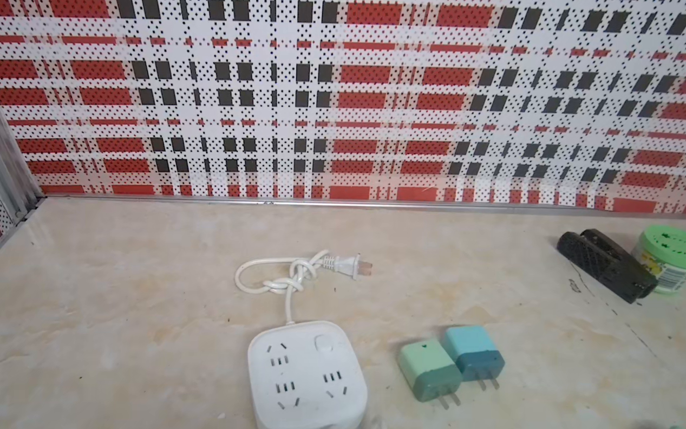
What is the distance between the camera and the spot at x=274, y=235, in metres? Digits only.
0.504
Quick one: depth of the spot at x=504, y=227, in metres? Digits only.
0.578
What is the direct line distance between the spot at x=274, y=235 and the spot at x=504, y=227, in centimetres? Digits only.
34.0
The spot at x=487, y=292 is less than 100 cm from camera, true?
yes
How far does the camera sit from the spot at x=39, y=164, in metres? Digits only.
0.527
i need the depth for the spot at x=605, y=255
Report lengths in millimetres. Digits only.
495
